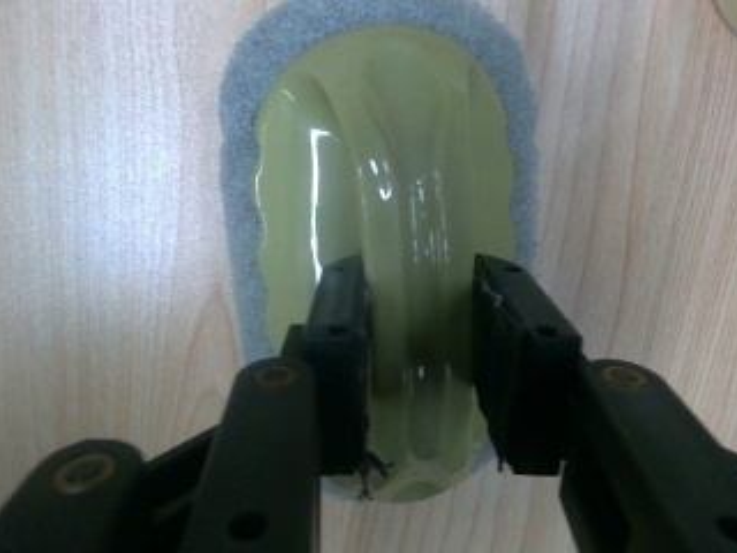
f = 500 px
<question>Tell me how far into the scene the surface at (215, 146) sits, measured from the camera.</question>
<answer>13.5 cm</answer>
<question>I want to know how far the glossy olive-green grip @ (390, 173) is from the camera.</question>
<answer>8.8 cm</answer>
<question>Hey, which is nearer the camera, the surface at (160, 473) or the surface at (192, 314)?</question>
<answer>The surface at (160, 473)</answer>
